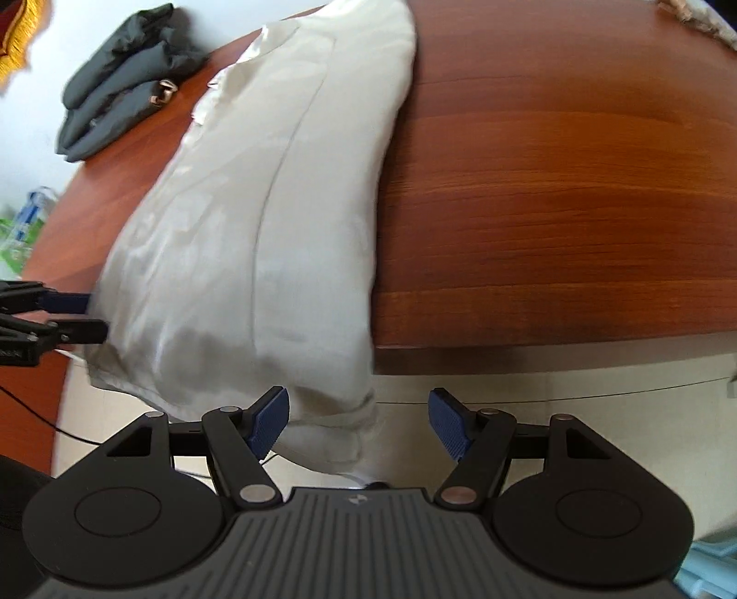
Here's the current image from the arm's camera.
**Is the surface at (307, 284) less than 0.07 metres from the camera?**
No.

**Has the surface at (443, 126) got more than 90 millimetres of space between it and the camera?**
Yes.

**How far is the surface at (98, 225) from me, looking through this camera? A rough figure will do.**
33 centimetres.

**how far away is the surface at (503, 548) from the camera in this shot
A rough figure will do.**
4 centimetres.

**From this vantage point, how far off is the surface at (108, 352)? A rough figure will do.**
21 centimetres.

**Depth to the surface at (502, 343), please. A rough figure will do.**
13 centimetres.

